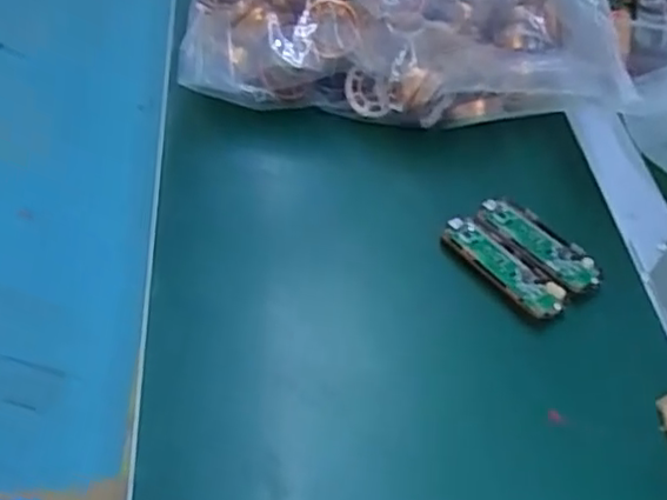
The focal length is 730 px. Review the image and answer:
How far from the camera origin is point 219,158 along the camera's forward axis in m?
0.512

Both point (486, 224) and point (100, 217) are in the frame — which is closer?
point (486, 224)

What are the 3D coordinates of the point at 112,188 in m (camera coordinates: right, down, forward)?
(-0.543, -0.150, 1.752)

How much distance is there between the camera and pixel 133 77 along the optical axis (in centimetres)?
163.2

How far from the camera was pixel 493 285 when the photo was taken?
0.428 m

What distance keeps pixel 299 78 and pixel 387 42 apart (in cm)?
6.2

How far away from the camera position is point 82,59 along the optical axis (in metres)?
1.653

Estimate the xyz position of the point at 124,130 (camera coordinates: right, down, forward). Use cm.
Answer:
(-49.6, -28.4, 169.2)

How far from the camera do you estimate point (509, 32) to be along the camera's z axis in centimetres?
49.5

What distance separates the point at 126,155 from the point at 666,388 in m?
1.516

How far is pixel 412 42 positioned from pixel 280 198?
0.138 m

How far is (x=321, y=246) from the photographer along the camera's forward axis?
1.726 ft

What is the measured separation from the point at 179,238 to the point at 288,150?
0.376 feet

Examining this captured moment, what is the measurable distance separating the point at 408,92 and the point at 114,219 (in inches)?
55.61

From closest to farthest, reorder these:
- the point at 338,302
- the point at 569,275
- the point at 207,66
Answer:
the point at 569,275
the point at 207,66
the point at 338,302

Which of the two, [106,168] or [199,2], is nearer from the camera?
[199,2]

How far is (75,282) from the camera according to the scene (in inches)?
73.16

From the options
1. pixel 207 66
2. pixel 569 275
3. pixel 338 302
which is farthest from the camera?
pixel 338 302

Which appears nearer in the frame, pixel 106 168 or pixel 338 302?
pixel 338 302

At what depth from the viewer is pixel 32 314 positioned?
1940 mm

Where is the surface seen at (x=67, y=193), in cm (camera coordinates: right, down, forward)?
(-67.6, -14.4, 180.9)

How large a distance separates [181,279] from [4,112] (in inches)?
56.83

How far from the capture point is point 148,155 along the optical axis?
170.0cm
